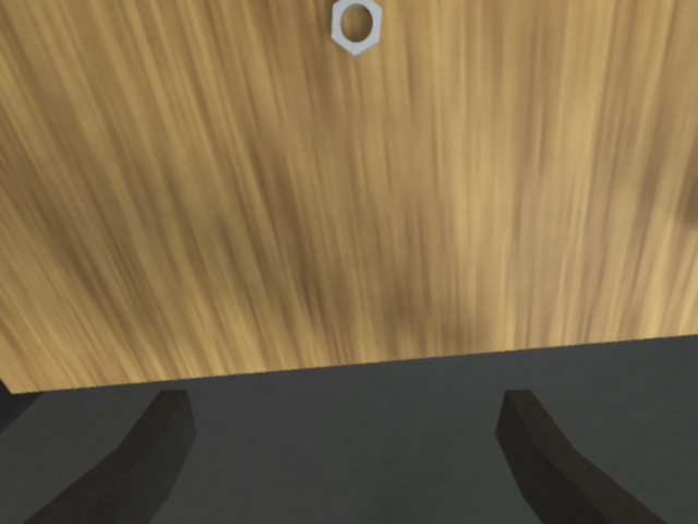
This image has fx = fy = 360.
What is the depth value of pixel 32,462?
142 cm.
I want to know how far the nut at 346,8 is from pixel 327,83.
2 cm.
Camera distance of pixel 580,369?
111 cm.
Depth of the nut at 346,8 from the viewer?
10 cm.
